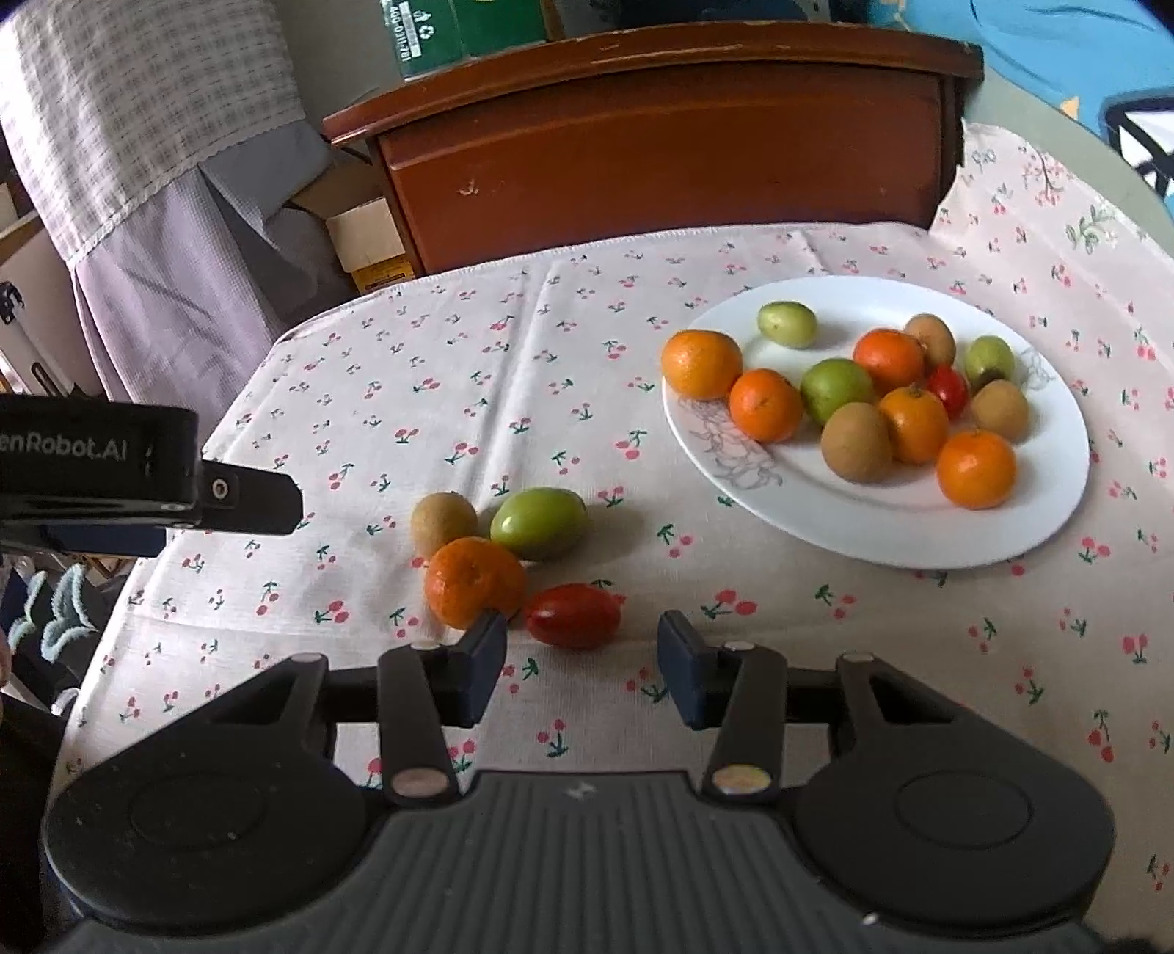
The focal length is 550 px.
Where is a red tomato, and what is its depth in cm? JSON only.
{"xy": [574, 616], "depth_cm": 16.4}
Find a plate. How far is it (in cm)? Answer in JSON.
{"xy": [882, 537], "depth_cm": 16.3}
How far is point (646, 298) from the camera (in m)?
0.323
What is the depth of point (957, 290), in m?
0.278
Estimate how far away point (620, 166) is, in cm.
34.5
